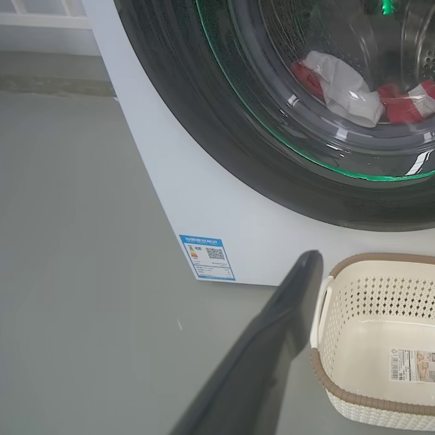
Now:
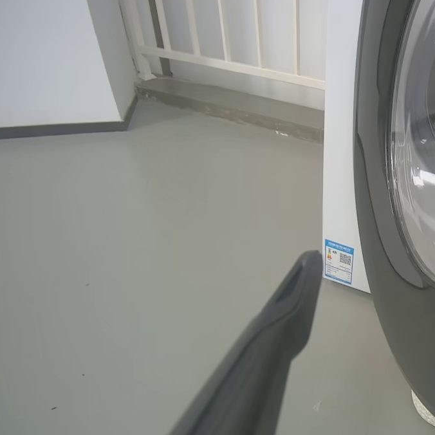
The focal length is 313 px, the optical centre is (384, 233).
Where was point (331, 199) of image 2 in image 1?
[164, 183]
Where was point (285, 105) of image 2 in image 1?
hidden
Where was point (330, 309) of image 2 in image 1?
[214, 318]
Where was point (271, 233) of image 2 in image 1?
[121, 236]
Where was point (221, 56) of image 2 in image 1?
[9, 7]
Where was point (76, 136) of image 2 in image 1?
out of view
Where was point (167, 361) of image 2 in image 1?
out of view
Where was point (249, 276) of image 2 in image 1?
[96, 301]
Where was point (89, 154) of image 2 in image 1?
out of view
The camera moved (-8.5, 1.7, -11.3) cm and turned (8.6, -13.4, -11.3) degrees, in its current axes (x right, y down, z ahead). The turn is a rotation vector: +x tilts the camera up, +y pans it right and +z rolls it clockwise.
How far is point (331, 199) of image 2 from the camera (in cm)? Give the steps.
In image 1: (164, 183)
Lens distortion: too large to triangulate
Depth ≈ 62.1 cm
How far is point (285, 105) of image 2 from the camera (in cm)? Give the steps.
In image 1: hidden, so can't triangulate
Depth ≈ 149.6 cm
